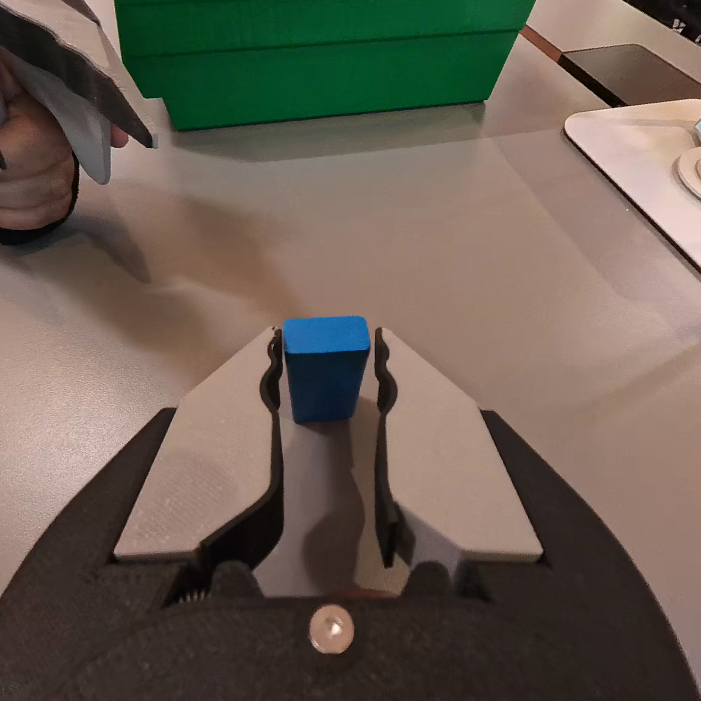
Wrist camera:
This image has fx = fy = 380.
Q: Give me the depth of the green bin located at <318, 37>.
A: 26.5 cm
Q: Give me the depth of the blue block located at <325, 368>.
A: 13.6 cm
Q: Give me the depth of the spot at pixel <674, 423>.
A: 19.3 cm
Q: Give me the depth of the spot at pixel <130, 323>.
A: 19.7 cm
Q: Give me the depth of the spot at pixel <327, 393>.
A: 15.3 cm
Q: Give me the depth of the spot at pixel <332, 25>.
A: 26.2 cm
